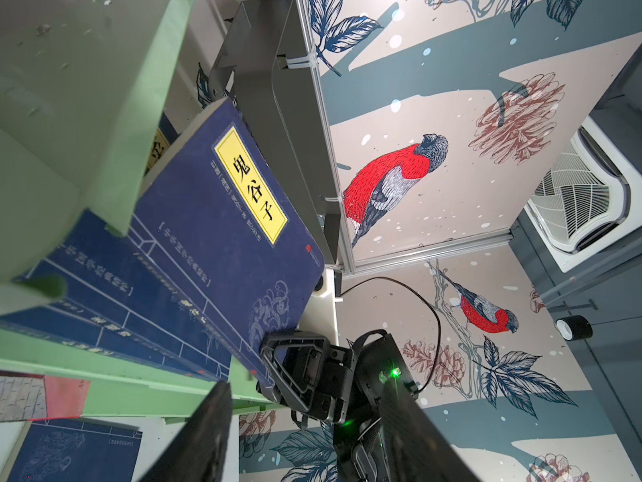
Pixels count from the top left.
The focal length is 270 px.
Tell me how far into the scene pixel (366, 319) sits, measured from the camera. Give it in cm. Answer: 91.3 centimetres or so.
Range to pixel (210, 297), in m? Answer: Maybe 0.170 metres.
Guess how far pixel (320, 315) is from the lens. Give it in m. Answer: It's roughly 0.310 metres from the lens.
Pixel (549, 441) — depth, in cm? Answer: Looks like 68.8 centimetres.
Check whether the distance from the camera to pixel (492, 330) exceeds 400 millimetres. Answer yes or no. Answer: Yes
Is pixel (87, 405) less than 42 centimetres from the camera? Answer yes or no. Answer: Yes
